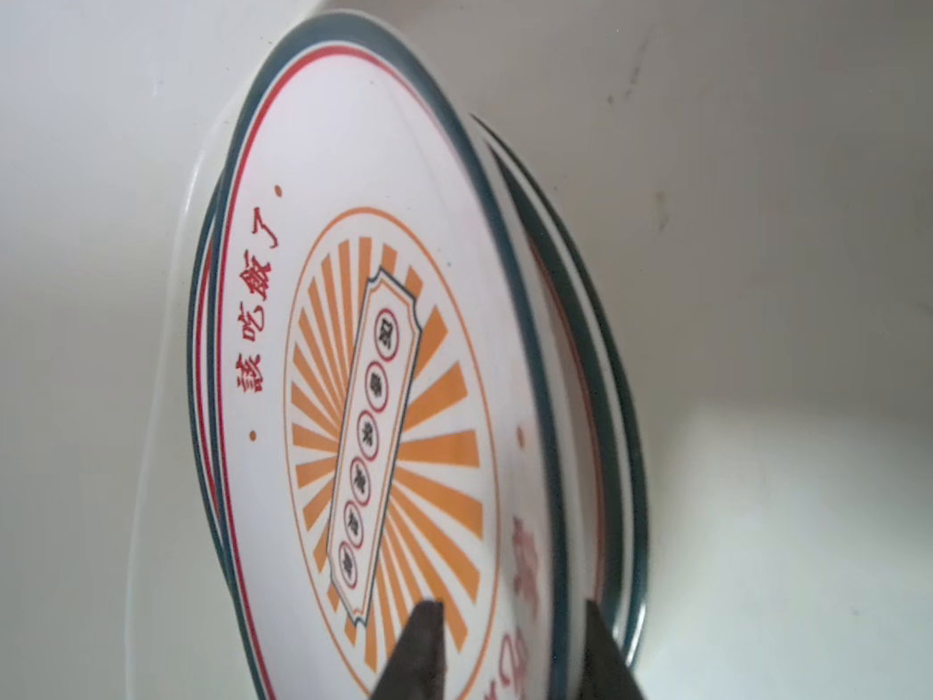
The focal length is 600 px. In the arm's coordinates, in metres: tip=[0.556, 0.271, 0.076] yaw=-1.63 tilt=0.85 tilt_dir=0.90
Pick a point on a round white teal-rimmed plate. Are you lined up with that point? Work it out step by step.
Round white teal-rimmed plate: at (373, 353)
Going straight down, the gripper lands at: (514, 618)
Error right in the picture ≈ -0.057 m
Error up in the picture ≈ 0.035 m
Picture right, in the arm's axes = (cos(yaw), sin(yaw)) = (cos(-1.63), sin(-1.63)) = (-0.059, -0.998)
Picture up, in the arm's axes = (-sin(yaw), cos(yaw)) = (0.998, -0.059)
Move = error right × picture right + error up × picture up = -0.057 × (-0.059, -0.998) + 0.035 × (0.998, -0.059) = (0.038, 0.055) m
New position = tip + move = (0.556, 0.271) + (0.038, 0.055) = (0.594, 0.326) m
Distance to move = √(0.038² + 0.055²) = 0.067 m
Lined up (within 0.02 m)? 0.067 ≥ 0.02, so no
